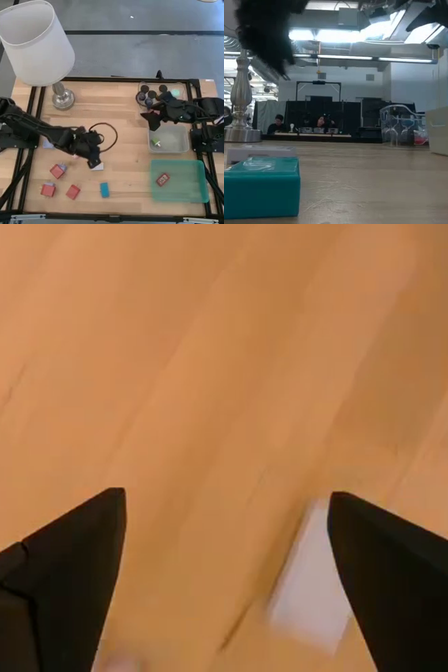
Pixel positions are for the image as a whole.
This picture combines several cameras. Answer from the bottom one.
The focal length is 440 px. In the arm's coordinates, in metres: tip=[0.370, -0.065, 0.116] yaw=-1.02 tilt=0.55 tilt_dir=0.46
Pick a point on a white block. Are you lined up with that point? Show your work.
White block: at (317, 583)
Spot straight below the gripper: (193, 514)
Offset right in the image ≈ 0.060 m
Offset up in the image ≈ -0.033 m
Image right, in the arm's axes = (cos(yaw), sin(yaw)) = (cos(-1.02), sin(-1.02)) = (0.523, -0.852)
Image up, in the arm's axes = (-sin(yaw), cos(yaw)) = (0.852, 0.523)
Move = offset right * image right + offset up * image up = 0.060 * (0.523, -0.852) + (-0.033) * (0.852, 0.523) = (0.003, -0.068) m
Target = tip + move = (0.370, -0.065) + (0.003, -0.068) = (0.373, -0.133) m
Length of the move = sqrt(0.003^2 + (-0.068)^2) = 0.068 m
Lined up (within 0.02 m)? 0.068 >= 0.02, so no
